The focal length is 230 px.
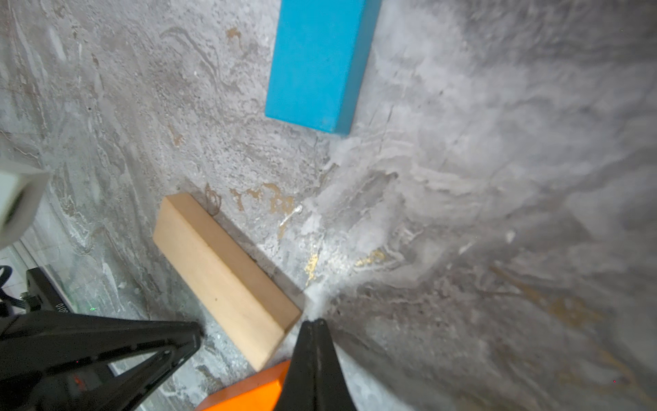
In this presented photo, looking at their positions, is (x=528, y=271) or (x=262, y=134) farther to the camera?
(x=262, y=134)

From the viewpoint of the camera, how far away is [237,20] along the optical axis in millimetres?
100

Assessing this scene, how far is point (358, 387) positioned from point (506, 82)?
115 millimetres

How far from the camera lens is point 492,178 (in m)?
0.067

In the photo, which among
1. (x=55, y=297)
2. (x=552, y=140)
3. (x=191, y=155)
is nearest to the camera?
(x=552, y=140)

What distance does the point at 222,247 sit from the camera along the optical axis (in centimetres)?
11.0

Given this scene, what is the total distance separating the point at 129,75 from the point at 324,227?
152mm

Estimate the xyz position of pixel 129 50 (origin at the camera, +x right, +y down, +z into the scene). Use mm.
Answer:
(-111, -85, 138)

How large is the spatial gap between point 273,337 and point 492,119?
104 mm

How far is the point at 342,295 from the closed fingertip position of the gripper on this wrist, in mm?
18

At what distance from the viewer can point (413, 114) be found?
7.4cm

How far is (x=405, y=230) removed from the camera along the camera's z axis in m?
0.080

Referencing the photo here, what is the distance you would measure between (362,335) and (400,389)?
0.075ft

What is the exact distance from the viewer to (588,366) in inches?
2.49

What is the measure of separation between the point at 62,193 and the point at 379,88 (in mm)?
293

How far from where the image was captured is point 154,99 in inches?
5.27

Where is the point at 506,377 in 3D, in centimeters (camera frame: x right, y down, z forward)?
(6.1, 5.2, 7.2)

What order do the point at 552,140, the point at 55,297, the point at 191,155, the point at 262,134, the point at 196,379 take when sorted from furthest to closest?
1. the point at 55,297
2. the point at 196,379
3. the point at 191,155
4. the point at 262,134
5. the point at 552,140

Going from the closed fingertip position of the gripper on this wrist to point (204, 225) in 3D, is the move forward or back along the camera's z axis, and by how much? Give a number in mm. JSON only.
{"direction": "forward", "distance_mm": 20}

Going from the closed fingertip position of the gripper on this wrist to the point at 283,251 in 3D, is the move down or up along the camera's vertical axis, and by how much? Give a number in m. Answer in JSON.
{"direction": "up", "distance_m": 0.030}

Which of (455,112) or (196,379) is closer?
(455,112)

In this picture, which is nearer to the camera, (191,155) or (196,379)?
(191,155)

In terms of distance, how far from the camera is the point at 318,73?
72 mm

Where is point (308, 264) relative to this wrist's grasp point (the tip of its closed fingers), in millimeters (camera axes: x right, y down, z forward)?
(-4, -25, 6)

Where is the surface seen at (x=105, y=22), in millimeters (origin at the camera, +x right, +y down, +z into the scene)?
(-133, -107, 146)

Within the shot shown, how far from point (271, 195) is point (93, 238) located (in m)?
0.196

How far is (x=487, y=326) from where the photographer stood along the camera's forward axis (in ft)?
0.239
